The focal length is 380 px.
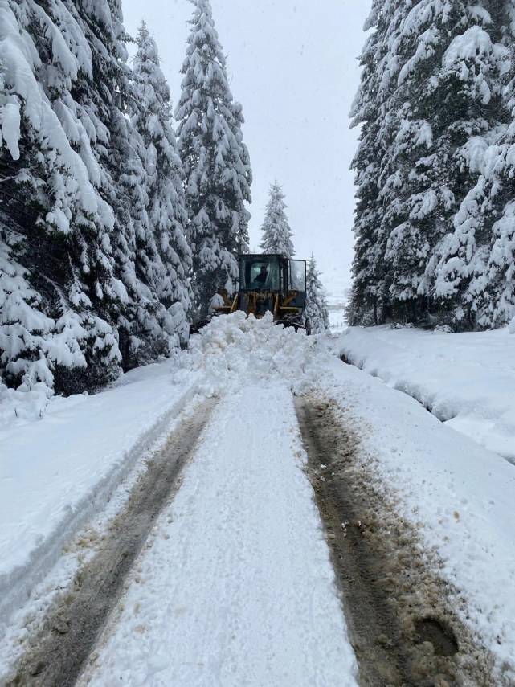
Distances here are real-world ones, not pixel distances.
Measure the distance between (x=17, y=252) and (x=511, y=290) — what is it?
9.56m

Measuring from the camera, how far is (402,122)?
1177cm

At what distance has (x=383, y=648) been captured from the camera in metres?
2.06

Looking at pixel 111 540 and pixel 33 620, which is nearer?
pixel 33 620

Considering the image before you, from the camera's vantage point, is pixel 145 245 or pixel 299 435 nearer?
pixel 299 435

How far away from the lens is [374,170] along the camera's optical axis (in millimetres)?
15664

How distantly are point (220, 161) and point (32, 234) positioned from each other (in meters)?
13.0

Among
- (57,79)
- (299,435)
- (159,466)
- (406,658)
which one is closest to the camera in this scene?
(406,658)

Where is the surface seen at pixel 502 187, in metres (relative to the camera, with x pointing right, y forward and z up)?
(5.59, 8.59, 3.55)

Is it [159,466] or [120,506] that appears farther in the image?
[159,466]

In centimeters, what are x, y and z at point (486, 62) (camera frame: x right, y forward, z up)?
(579, 953, 711)

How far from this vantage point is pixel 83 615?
223 centimetres

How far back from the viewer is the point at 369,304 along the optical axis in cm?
1805

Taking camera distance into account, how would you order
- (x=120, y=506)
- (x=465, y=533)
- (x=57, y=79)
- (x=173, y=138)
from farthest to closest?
(x=173, y=138) → (x=57, y=79) → (x=120, y=506) → (x=465, y=533)

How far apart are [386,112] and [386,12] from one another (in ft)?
11.5

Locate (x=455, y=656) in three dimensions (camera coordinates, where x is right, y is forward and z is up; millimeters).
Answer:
(1029, 1955, -1625)

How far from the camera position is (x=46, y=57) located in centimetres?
597

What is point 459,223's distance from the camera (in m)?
9.48

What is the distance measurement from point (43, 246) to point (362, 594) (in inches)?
260

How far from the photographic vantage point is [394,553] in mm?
2754

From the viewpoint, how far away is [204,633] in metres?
2.10

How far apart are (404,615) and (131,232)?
921 centimetres

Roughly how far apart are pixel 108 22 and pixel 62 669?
1049cm
